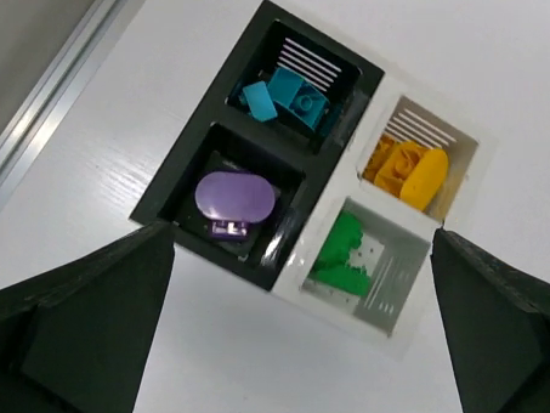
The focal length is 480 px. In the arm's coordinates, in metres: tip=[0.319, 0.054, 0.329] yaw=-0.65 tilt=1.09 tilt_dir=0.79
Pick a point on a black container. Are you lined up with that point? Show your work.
Black container: at (296, 157)
Going straight down, the gripper lands at: (247, 257)
Offset right in the image ≈ 0.032 m
Offset up in the image ≈ 0.072 m
Image right, in the arm's axes = (cos(yaw), sin(yaw)) = (cos(-0.65), sin(-0.65)) = (0.796, -0.605)
Image up, in the arm's axes = (-sin(yaw), cos(yaw)) = (0.605, 0.796)
Move = offset right * image right + offset up * image up = 0.032 * (0.796, -0.605) + 0.072 * (0.605, 0.796) = (0.069, 0.038) m
Target = tip + move = (0.319, 0.054) + (0.069, 0.038) = (0.388, 0.092) m
Length of the move = sqrt(0.069^2 + 0.038^2) = 0.079 m
Lined up (within 0.02 m)? 0.079 >= 0.02, so no
